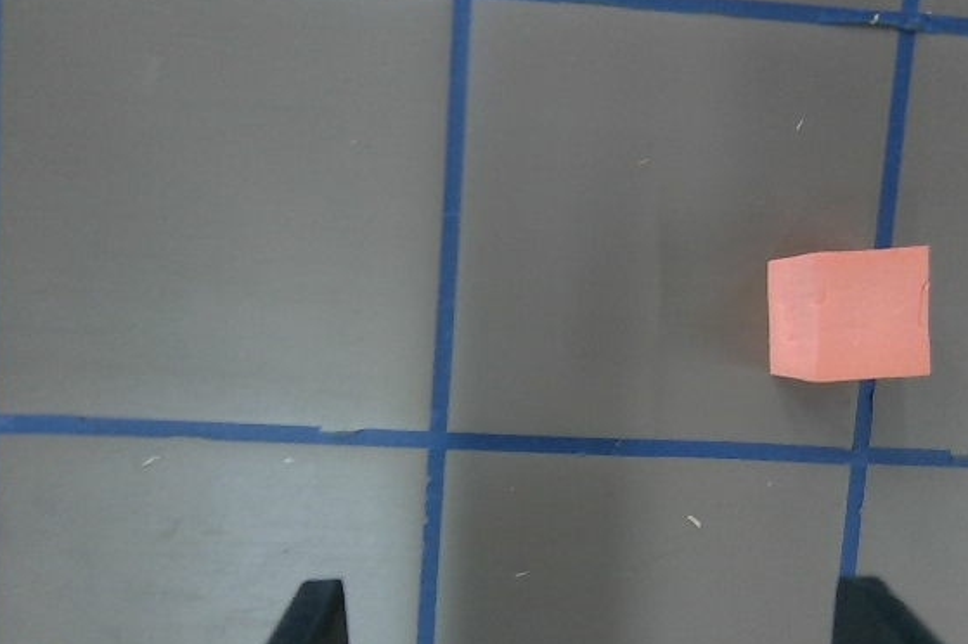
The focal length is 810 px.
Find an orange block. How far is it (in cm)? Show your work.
Location: (849, 309)
Endpoints: (769, 317), (926, 311)
Size in pixels = sqrt((926 - 769)**2 + (317 - 311)**2) = 157 px
Real size ~ 7.8 cm
Distance from the camera = focal length * real size / size in pixels = 810 * 7.8 / 157 = 40.2 cm
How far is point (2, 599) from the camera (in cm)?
43.3
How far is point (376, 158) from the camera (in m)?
0.420
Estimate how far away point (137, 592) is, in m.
0.438
